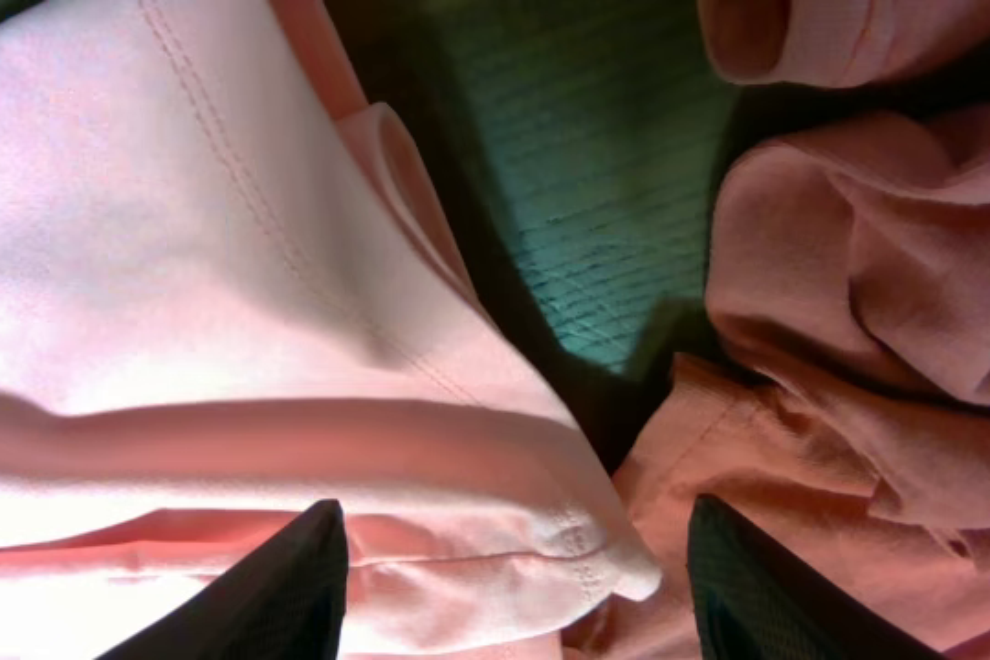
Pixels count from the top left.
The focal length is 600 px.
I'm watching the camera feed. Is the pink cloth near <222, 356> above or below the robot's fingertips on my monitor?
above
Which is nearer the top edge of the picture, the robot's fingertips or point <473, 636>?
the robot's fingertips
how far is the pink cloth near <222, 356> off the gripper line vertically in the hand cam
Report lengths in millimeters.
up: 22
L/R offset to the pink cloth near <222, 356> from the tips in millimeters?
left: 52
